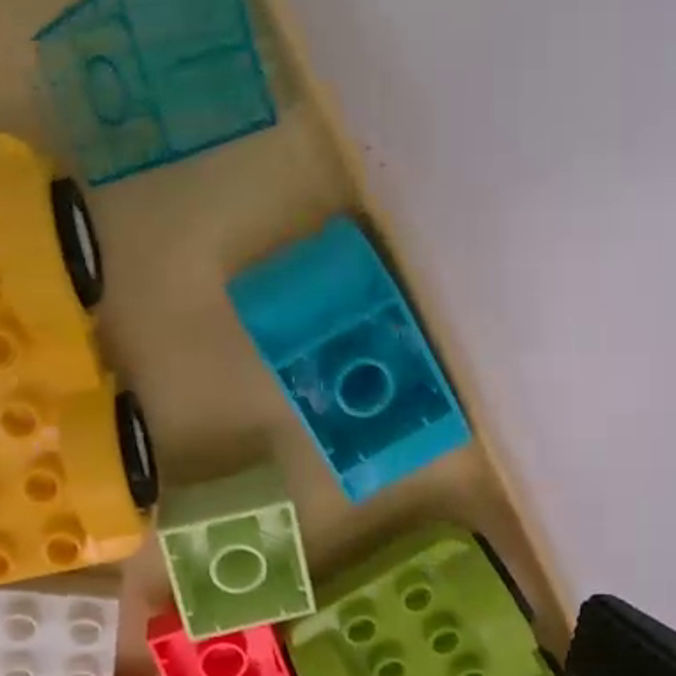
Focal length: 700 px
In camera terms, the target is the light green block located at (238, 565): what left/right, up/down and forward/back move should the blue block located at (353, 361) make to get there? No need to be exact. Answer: Left: 26 millimetres, down: 49 millimetres, forward: 15 millimetres.
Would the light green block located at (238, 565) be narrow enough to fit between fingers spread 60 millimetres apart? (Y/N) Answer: Y.
